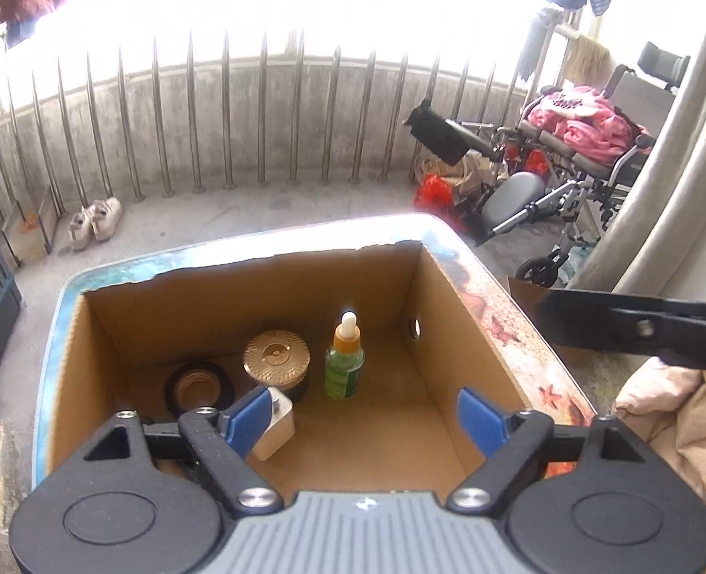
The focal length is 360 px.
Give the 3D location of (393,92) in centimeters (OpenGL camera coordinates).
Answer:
(17.7, 89.8, -148.5)

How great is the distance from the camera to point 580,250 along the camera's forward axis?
3.808 ft

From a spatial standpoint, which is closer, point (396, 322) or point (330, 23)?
point (396, 322)

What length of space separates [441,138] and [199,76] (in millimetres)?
1023

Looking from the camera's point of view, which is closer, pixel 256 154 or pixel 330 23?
pixel 330 23

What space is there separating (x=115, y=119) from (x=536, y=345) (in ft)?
5.671

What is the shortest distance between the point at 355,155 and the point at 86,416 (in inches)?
64.89

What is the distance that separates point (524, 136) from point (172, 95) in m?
1.461

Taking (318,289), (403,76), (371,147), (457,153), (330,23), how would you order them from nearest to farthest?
(318,289)
(457,153)
(330,23)
(403,76)
(371,147)

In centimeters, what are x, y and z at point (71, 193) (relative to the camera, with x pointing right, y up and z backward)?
(-139.1, 48.4, -134.5)

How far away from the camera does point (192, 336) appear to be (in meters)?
0.317

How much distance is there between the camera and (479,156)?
1.491 metres

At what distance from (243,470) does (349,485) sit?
0.238 m

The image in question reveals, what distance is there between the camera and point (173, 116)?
1.317 metres

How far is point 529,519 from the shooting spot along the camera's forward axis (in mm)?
47

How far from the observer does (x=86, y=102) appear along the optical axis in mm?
1107

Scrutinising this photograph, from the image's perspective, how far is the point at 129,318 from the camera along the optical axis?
280mm

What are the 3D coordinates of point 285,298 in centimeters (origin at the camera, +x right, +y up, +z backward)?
(-6.1, -1.0, -32.3)

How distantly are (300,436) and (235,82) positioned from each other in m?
1.486

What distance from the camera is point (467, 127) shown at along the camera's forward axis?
114.8 centimetres

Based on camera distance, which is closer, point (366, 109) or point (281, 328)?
point (281, 328)

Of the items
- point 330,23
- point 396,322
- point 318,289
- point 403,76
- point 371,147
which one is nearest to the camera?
point 318,289

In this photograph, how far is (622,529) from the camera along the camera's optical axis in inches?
1.48
